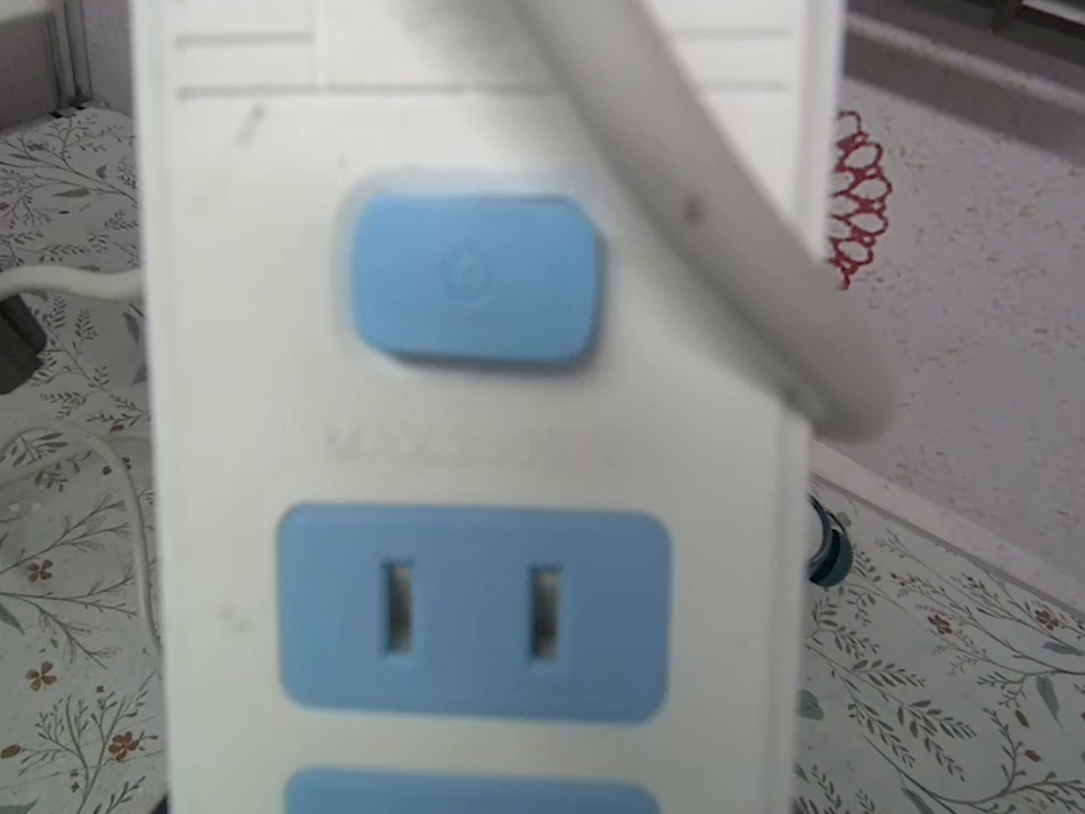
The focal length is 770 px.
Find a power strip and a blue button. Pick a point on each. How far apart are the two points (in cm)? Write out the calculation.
Power strip: pixel (486, 449), depth ≈ 6.1 cm
Blue button: pixel (478, 272), depth ≈ 5.8 cm
Gap across the image ≈ 1.3 cm
Depth gap = 6.1 − 5.8 = 0.3 cm
Distance = √(gap across the image² + depth gap²) = √(1.3² + 0.3²) = 1.3 cm
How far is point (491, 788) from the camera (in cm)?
6.3
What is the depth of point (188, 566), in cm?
6.3
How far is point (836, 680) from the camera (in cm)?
48.9
